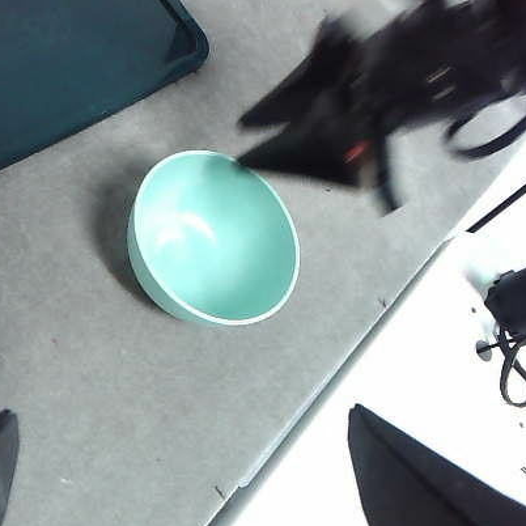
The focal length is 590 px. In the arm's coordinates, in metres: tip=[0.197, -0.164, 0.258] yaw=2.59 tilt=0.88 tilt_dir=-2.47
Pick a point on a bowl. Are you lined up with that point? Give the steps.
Bowl: pixel (215, 250)
Going straight down, the gripper lands at: (22, 518)
Error right in the image ≈ 0.117 m
Error up in the image ≈ 0.184 m
Image right, in the arm's axes = (cos(yaw), sin(yaw)) = (cos(2.59), sin(2.59)) = (-0.852, 0.524)
Image up, in the arm's axes = (-sin(yaw), cos(yaw)) = (-0.524, -0.852)
Move = error right × image right + error up × image up = 0.117 × (-0.852, 0.524) + 0.184 × (-0.524, -0.852) = (-0.196, -0.095) m
Target = tip + move = (0.197, -0.164) + (-0.196, -0.095) = (0.001, -0.259) m
Length of the move = √((-0.196)² + (-0.095)²) = 0.218 m
Lined up (within 0.02 m)? 0.218 ≥ 0.02, so no
